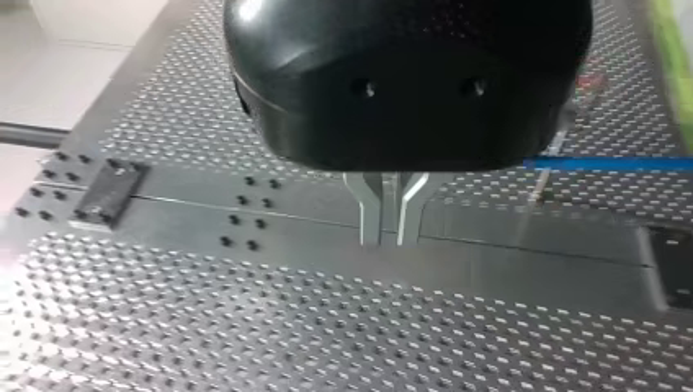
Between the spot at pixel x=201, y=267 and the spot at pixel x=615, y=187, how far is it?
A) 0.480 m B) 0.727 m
A
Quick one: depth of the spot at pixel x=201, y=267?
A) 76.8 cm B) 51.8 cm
B
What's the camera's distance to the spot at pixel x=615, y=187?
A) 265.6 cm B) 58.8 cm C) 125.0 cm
B
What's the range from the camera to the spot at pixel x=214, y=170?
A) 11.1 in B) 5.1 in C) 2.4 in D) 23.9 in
D
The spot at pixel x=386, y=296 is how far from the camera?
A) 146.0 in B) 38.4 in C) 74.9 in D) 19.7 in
D
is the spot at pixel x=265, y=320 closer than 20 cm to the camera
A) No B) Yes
A
